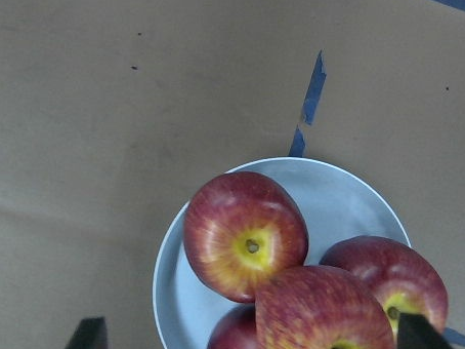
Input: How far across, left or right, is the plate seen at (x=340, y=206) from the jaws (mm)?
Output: Roughly 76 mm right for the plate seen at (x=340, y=206).
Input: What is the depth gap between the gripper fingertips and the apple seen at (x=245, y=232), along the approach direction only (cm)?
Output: It's 10.8 cm.
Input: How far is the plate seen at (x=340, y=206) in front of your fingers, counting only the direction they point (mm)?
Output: Roughly 177 mm.
